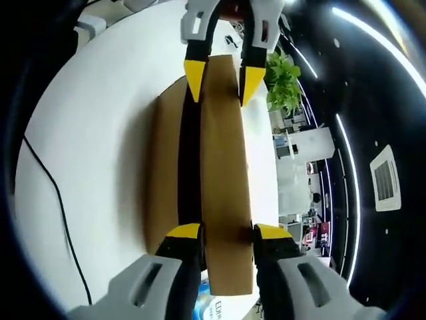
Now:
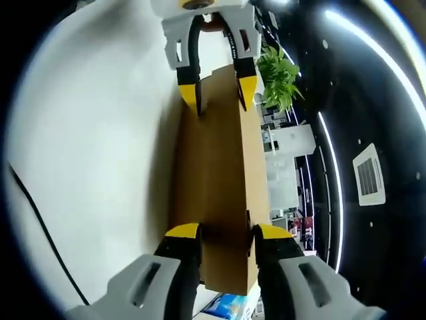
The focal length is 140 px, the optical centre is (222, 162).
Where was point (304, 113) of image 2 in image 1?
[322, 115]
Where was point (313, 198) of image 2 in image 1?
[332, 203]
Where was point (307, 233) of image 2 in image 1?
[322, 238]
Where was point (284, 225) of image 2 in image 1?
[299, 230]
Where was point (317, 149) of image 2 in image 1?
[336, 152]
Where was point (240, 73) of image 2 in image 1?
moved
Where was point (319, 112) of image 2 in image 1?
[337, 114]
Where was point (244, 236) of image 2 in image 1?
on the gripper
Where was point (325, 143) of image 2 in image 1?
[343, 145]
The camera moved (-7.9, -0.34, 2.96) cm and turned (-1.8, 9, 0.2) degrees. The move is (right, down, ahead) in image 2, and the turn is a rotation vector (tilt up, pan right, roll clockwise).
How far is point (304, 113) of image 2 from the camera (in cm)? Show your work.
In image 1: (322, 115)
Lens distortion: too large to triangulate
Depth ≈ 399.4 cm
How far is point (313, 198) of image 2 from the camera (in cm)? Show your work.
In image 1: (332, 203)
Lens distortion: too large to triangulate
Depth ≈ 386.0 cm
